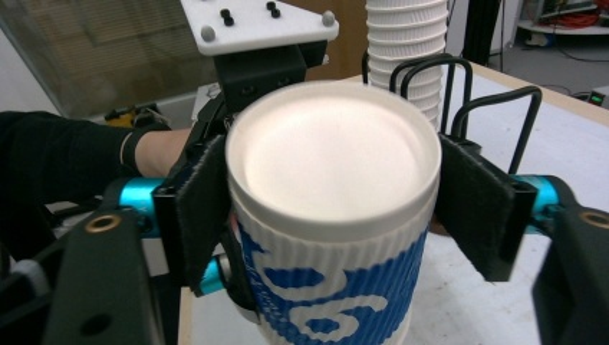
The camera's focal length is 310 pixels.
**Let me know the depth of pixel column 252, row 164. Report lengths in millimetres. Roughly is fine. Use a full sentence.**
Along the camera's viewing axis, pixel column 252, row 164 is 82 mm out.

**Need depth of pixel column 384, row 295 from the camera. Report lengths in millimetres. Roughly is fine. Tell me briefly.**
The depth of pixel column 384, row 295 is 87 mm.

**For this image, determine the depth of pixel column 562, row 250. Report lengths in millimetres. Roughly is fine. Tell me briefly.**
The camera depth at pixel column 562, row 250 is 62 mm.

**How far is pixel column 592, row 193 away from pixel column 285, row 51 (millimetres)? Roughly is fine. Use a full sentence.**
The direct distance between pixel column 592, row 193 and pixel column 285, row 51 works out to 327 mm.

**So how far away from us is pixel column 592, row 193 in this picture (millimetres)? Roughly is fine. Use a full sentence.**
From where the picture was taken, pixel column 592, row 193 is about 297 mm away.

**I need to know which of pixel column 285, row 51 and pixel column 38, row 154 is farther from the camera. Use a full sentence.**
Between pixel column 285, row 51 and pixel column 38, row 154, the object deeper in the scene is pixel column 38, row 154.

